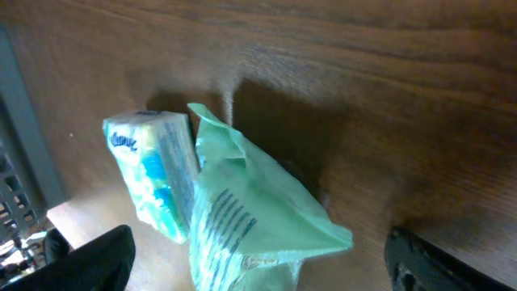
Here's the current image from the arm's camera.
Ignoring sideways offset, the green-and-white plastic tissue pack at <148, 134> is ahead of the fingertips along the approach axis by 5cm.
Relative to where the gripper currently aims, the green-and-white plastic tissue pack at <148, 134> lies 5cm to the left and 2cm up.
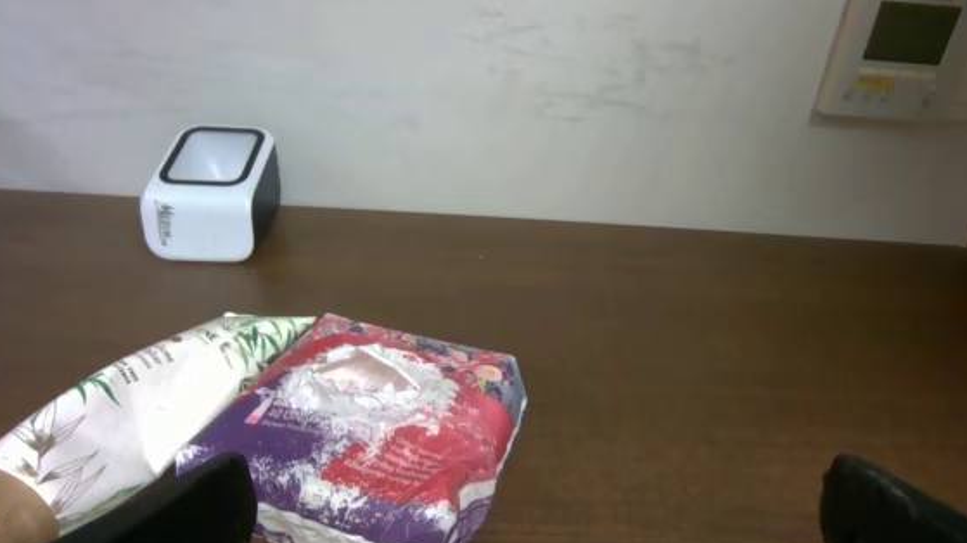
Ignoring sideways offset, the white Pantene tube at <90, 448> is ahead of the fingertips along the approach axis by 13cm.
